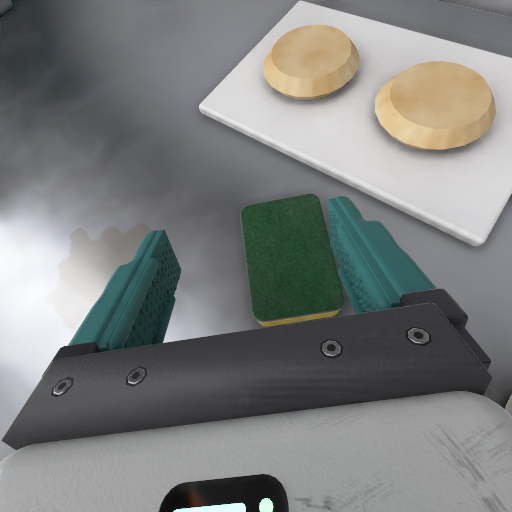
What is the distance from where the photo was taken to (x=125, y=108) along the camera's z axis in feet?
1.123

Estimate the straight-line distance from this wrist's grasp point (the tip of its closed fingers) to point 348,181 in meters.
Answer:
0.144

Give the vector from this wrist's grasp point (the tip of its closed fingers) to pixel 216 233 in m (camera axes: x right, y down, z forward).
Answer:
(-0.033, -0.011, 0.110)

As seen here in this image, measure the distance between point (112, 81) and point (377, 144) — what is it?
1.102ft

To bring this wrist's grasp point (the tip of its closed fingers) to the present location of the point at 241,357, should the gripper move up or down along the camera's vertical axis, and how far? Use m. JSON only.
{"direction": "down", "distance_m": 0.033}

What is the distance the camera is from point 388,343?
0.191 ft

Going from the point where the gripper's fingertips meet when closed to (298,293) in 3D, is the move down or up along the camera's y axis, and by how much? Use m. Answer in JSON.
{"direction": "down", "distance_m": 0.037}

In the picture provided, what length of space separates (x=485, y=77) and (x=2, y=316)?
0.505 m

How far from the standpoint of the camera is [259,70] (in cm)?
31.6

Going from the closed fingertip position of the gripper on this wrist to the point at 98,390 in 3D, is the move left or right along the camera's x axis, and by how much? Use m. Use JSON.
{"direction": "left", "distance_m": 0.031}

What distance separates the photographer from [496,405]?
0.151 ft

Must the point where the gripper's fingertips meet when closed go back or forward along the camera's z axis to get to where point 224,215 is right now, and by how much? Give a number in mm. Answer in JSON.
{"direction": "forward", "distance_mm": 116}

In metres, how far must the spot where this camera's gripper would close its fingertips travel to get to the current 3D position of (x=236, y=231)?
0.109

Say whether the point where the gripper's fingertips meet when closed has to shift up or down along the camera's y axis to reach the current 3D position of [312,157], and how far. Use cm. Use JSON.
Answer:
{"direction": "up", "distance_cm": 8.1}

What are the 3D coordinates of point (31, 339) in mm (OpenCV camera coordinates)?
(-198, 74, 251)

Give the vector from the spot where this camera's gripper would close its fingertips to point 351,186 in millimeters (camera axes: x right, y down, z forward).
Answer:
(90, -53, 105)

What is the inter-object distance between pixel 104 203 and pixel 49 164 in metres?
0.100

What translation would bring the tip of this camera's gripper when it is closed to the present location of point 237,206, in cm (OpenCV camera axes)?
(-1.4, -3.7, 11.7)

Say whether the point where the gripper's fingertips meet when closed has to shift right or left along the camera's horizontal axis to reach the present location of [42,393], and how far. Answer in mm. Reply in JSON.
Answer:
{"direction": "left", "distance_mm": 45}

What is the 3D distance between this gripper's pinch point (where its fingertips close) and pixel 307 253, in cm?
7.0
